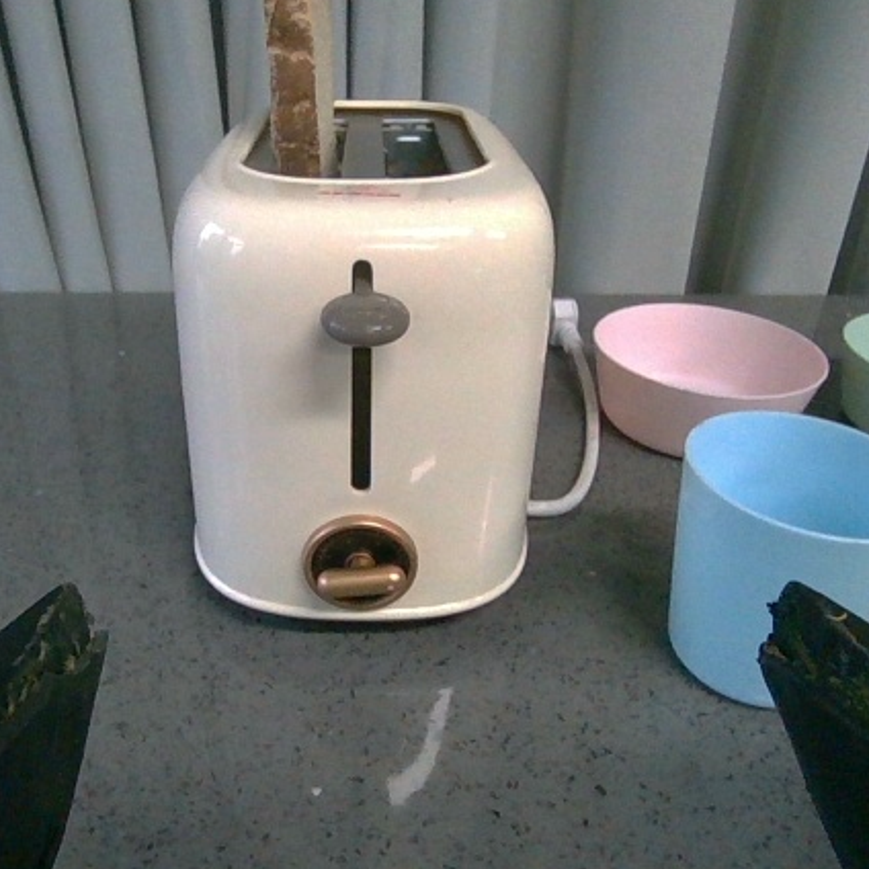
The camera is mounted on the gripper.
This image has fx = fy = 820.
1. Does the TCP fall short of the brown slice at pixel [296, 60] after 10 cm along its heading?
yes
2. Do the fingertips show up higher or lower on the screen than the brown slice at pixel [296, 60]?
lower
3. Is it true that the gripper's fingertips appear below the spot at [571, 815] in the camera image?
no
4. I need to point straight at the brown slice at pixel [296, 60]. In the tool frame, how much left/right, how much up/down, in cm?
left 2.5 cm and up 3.7 cm
